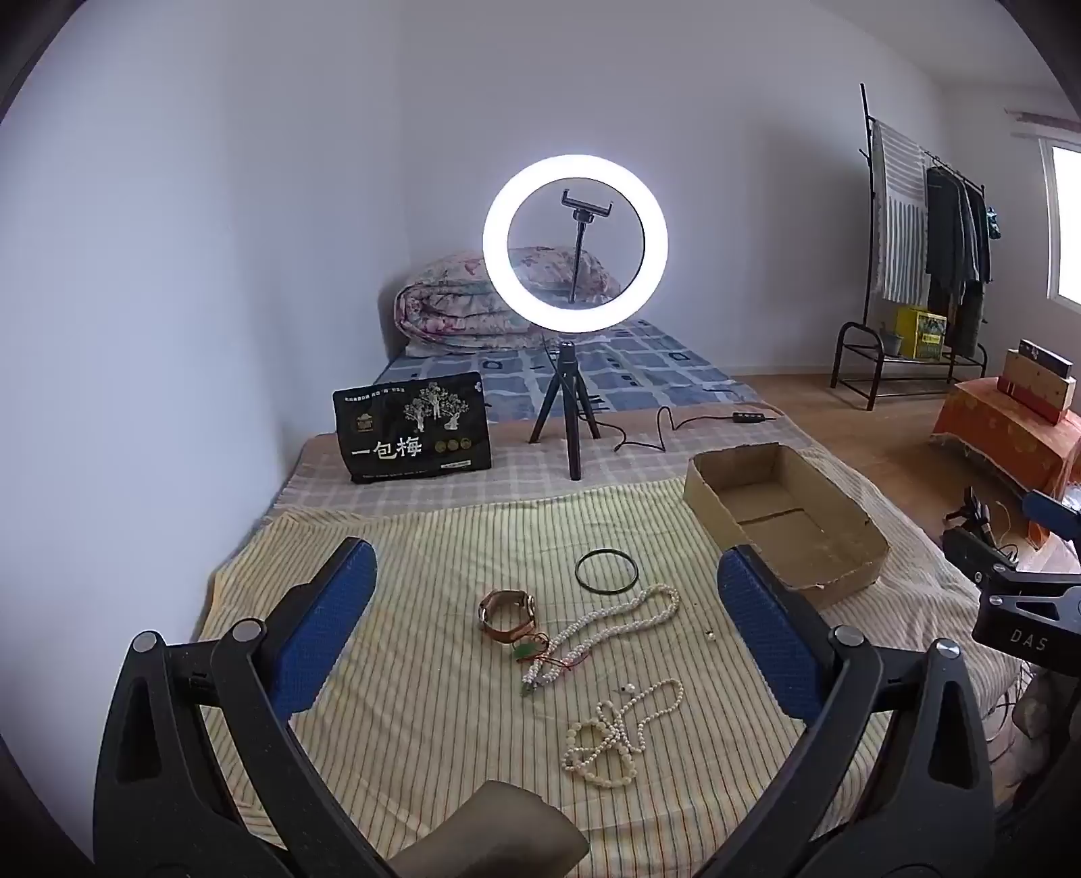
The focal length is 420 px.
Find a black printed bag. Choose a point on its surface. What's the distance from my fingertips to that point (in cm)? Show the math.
Where the fingertips would meet: pixel (541, 535), depth ≈ 13.1 cm
Black printed bag: pixel (411, 426), depth ≈ 61.0 cm
Forward = object depth - fingertip depth = 61.0 - 13.1 = 47.9 cm
Right of the fingertips ≈ -19.9 cm
Down from the fingertips ≈ -3.5 cm
Total distance = √(forward² + right² + down²) = √(47.9² + (-19.9)² + (-3.5)²) = 52.0 cm
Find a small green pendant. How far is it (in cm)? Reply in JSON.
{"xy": [524, 652], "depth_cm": 34.3}
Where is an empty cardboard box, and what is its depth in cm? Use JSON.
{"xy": [784, 521], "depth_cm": 47.5}
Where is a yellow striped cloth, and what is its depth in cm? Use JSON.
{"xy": [419, 710], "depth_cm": 28.3}
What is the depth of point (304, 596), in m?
0.075
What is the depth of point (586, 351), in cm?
129.8
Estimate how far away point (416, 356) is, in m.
1.308
